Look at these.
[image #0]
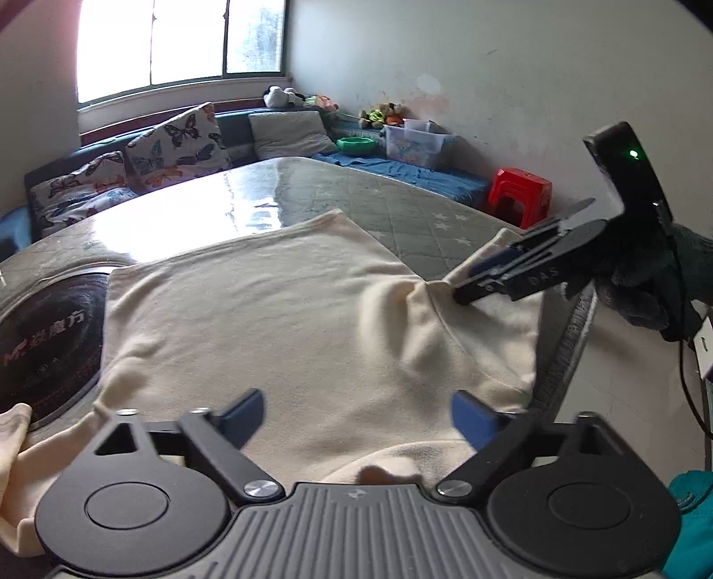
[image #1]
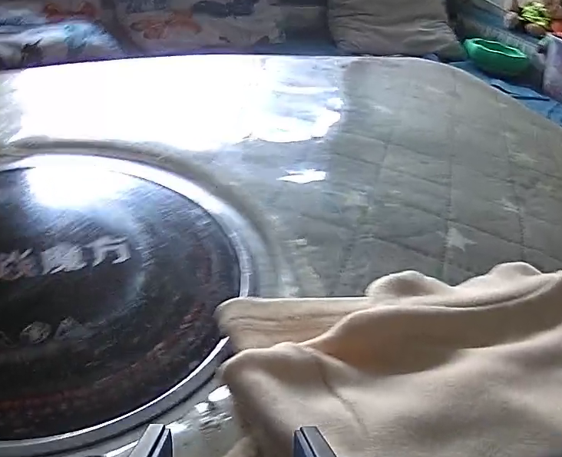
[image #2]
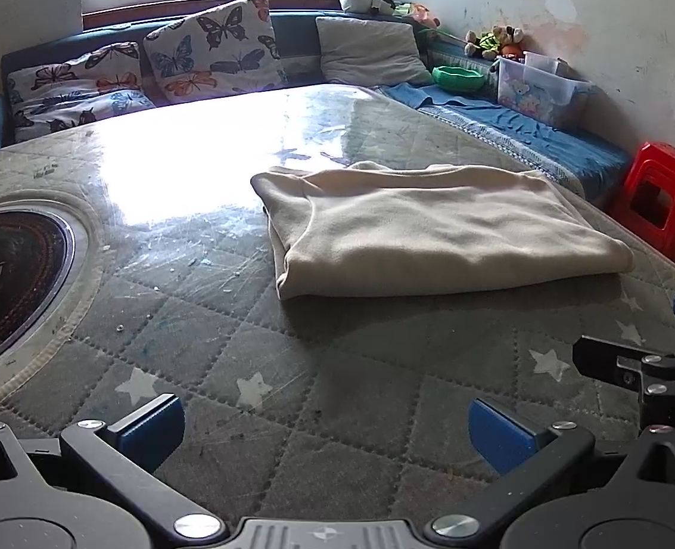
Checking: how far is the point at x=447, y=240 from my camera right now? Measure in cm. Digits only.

28.5

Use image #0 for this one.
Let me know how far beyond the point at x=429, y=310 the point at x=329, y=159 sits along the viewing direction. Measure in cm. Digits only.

167.4

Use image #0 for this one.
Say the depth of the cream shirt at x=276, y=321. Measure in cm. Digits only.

24.1

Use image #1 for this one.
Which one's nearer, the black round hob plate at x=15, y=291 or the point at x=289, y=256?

black round hob plate at x=15, y=291

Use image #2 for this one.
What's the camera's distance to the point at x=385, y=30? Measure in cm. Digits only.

209.7

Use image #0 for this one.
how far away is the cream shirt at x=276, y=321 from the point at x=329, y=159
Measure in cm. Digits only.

195.3

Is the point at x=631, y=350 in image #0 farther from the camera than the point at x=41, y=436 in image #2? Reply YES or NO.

YES

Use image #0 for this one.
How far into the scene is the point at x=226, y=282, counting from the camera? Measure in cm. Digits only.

27.7

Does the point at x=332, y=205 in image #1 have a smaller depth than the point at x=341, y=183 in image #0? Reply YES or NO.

YES

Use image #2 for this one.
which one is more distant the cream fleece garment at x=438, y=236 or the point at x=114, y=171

point at x=114, y=171

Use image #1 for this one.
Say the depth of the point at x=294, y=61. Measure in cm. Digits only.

64.7

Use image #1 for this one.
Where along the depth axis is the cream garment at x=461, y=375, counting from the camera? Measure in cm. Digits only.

20.8

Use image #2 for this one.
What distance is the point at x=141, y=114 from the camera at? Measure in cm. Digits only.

55.2

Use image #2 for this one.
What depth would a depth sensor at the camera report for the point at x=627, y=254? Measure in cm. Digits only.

29.2

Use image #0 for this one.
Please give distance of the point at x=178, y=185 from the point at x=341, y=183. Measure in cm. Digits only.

31.9

